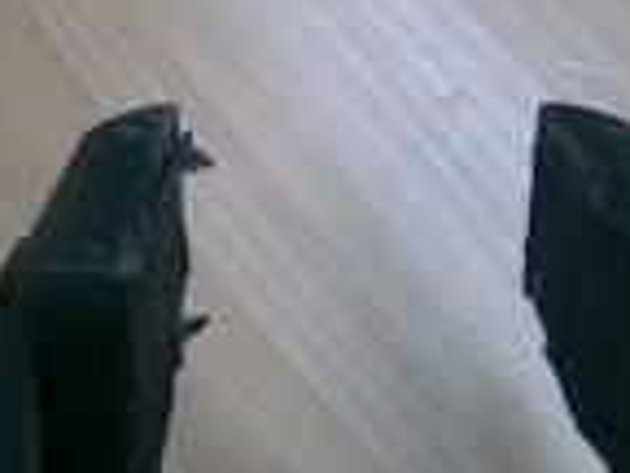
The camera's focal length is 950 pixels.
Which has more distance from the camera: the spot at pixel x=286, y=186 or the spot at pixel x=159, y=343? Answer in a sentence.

The spot at pixel x=286, y=186 is the farther one.

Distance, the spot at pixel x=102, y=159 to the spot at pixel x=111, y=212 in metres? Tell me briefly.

Estimated: 0.011 m.

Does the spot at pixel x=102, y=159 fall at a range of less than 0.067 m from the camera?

no

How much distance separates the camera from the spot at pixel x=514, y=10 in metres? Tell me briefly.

0.169 m from the camera.

